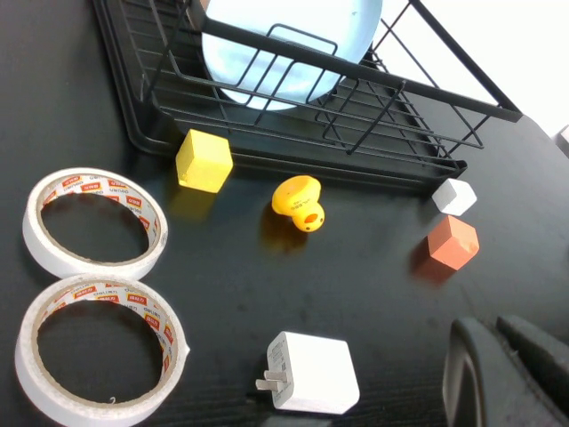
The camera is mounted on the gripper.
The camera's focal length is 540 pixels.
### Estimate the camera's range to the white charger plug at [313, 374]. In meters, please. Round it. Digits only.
0.35

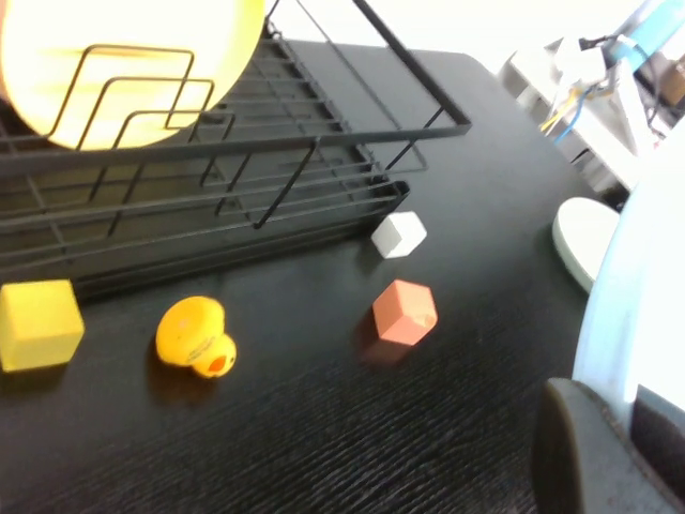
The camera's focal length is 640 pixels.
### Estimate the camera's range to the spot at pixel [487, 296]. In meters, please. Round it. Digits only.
0.67

